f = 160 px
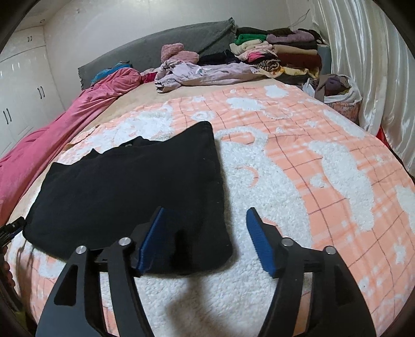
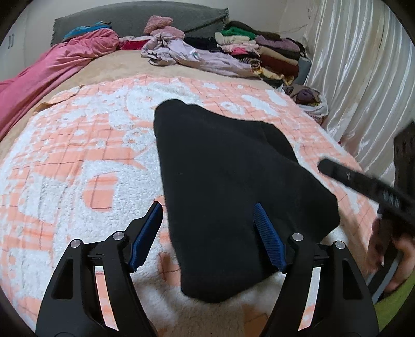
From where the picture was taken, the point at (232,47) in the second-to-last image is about 55.7 in away.
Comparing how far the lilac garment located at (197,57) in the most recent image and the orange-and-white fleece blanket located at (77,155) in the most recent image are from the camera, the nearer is the orange-and-white fleece blanket.
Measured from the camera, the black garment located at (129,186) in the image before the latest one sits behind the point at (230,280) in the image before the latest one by 3.6 in.
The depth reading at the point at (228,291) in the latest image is 3.4 in.
